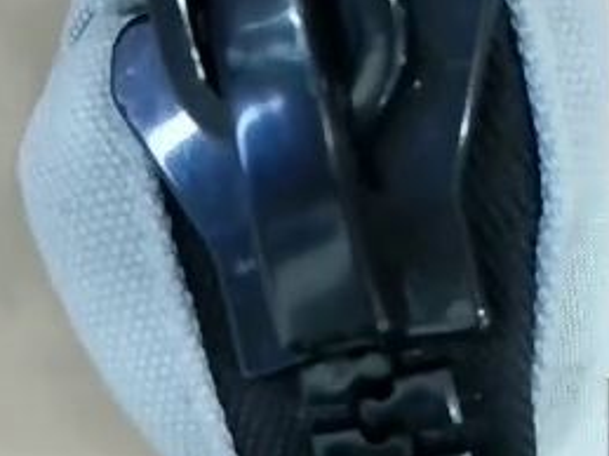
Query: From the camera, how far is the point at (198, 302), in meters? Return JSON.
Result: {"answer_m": 0.077}
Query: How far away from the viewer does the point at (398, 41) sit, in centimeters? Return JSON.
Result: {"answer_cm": 7.0}
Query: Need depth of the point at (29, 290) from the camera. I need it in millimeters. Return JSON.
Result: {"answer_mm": 184}
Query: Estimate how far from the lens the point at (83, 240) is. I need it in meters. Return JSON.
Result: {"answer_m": 0.079}
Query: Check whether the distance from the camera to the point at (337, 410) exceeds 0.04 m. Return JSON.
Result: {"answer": true}
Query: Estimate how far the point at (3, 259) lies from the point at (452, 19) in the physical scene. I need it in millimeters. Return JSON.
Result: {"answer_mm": 136}
